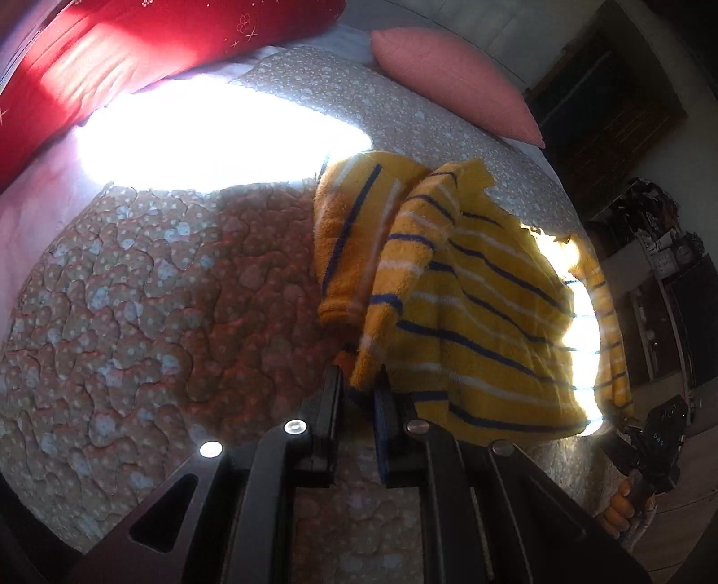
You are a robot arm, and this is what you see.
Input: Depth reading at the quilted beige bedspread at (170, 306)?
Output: That's 0.14 meters.
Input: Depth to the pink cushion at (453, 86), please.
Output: Somewhere near 0.41 meters.
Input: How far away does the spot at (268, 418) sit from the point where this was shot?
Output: It's 0.13 meters away.
